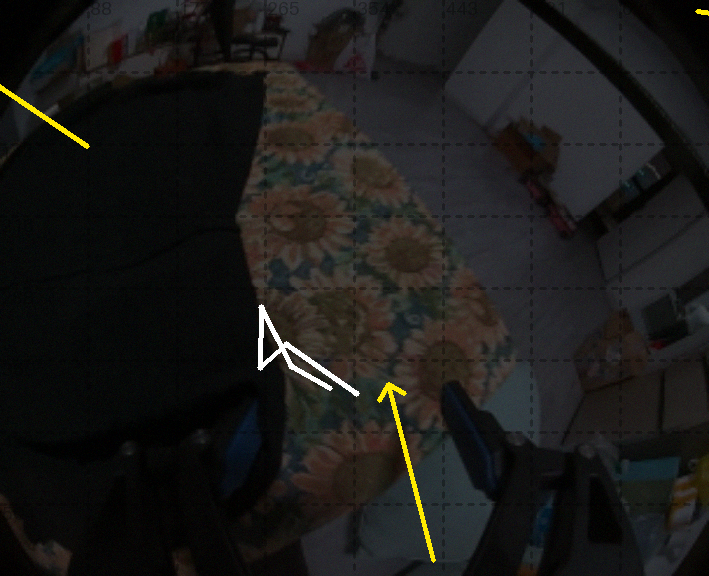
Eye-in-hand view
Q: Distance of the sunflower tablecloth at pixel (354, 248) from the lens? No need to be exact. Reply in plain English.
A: Around 21 cm.
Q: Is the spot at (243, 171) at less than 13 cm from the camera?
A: no
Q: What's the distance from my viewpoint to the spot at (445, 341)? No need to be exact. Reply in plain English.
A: Approximately 21 cm.
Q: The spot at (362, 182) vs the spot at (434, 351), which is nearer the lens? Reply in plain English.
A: The closer one is the spot at (434, 351).
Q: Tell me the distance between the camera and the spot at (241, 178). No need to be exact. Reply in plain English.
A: Somewhere near 19 cm.
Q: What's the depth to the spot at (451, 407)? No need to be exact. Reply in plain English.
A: About 10 cm from the camera.
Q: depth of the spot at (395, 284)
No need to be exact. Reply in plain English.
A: It's roughly 21 cm from the lens.
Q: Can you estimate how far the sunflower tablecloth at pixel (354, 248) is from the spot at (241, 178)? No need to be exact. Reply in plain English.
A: Just about 11 cm.
